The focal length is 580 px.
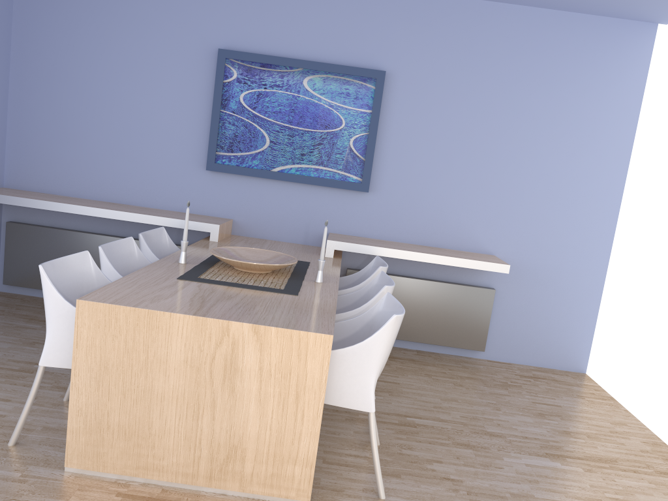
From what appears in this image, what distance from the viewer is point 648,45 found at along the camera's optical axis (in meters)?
4.26

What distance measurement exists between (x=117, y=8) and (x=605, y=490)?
175 inches

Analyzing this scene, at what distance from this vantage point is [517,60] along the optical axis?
169 inches

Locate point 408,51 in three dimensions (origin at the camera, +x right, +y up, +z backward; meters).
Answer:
(0.56, 1.49, -4.32)

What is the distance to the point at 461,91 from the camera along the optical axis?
4344 mm

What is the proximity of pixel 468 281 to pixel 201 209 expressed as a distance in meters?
2.17

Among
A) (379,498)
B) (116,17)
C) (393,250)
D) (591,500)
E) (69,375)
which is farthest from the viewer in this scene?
(116,17)

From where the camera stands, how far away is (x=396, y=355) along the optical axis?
4.43 m

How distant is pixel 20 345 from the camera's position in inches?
142

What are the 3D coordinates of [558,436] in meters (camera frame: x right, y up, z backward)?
(1.30, -1.07, -3.33)

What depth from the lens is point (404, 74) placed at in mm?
4340

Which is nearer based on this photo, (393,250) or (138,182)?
(393,250)

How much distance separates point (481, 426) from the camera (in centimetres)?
333

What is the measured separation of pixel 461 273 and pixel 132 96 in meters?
2.88

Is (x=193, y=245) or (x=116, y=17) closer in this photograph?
(x=193, y=245)

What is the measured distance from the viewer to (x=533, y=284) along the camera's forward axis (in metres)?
4.53

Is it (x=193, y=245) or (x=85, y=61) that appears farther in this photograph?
(x=85, y=61)

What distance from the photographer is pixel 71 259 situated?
2732 millimetres

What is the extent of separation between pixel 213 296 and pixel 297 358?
0.55 m

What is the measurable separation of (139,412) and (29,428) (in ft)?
2.37

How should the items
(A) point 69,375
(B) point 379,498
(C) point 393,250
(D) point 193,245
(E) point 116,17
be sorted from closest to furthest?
(B) point 379,498, (A) point 69,375, (D) point 193,245, (C) point 393,250, (E) point 116,17

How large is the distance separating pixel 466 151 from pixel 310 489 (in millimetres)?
2915

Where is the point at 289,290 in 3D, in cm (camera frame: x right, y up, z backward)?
(-22, -20, -287)
